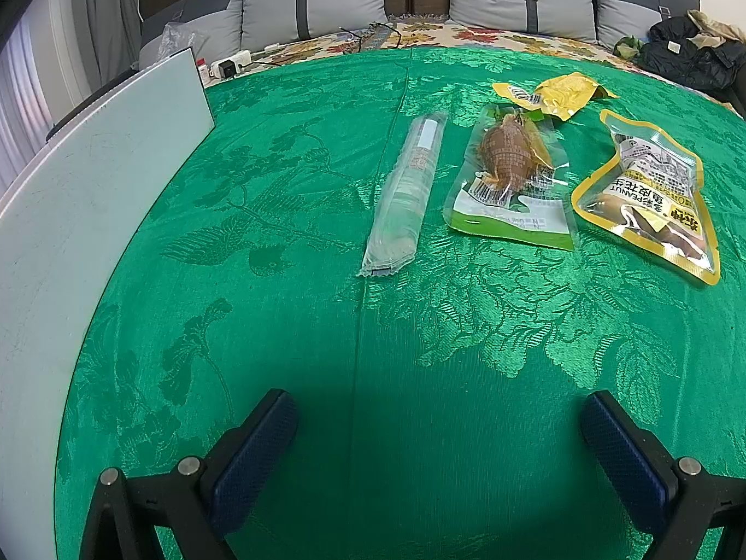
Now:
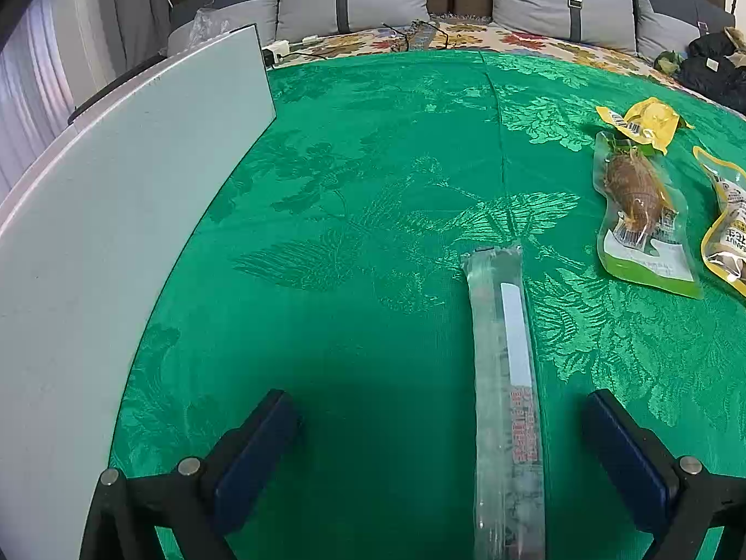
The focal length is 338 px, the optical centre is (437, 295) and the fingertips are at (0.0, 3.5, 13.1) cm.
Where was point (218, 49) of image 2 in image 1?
[158, 73]
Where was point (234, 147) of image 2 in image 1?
[173, 157]
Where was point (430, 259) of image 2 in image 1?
[296, 232]
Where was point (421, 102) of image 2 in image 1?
[335, 101]
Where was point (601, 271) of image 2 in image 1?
[448, 228]
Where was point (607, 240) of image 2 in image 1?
[460, 199]
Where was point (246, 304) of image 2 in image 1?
[163, 280]
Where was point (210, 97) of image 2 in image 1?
[149, 117]
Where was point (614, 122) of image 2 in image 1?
[512, 95]
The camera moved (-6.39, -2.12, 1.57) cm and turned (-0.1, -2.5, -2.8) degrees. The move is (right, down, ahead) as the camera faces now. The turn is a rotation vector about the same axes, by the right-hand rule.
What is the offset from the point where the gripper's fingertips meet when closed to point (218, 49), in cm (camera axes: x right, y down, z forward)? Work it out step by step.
Same point in image 1: (158, 73)
Lens distortion: too large to triangulate
Depth ~ 15.6 cm
Right of the camera ~ -16.0 cm
Down from the camera ~ -17.9 cm
From the fingertips = (right, down, depth) - fingertips = (-16.0, -17.9, 15.6) - (0.0, 3.5, 13.1) = (-16.0, -21.4, 2.5) cm
Is that point where the fingertips would close? no
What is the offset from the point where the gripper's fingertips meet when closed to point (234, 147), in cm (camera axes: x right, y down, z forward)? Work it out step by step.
Same point in image 1: (173, 157)
Lens distortion: too large to triangulate
Depth ~ 21.1 cm
Right of the camera ~ -15.9 cm
Down from the camera ~ -11.5 cm
From the fingertips = (right, down, depth) - fingertips = (-15.9, -11.5, 21.1) - (0.0, 3.5, 13.1) = (-15.9, -15.0, 8.0) cm
Is that point where the fingertips would close? no
